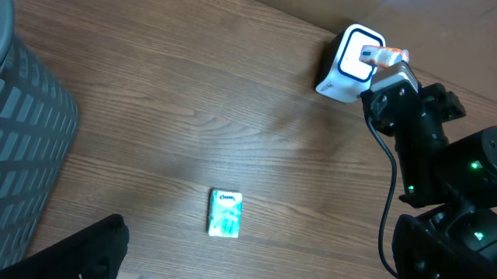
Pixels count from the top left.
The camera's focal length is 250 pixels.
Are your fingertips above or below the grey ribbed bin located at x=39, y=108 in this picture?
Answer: Below.
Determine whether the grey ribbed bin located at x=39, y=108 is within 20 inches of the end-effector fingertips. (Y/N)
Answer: Y.
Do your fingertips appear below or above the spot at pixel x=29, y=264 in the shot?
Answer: Above.
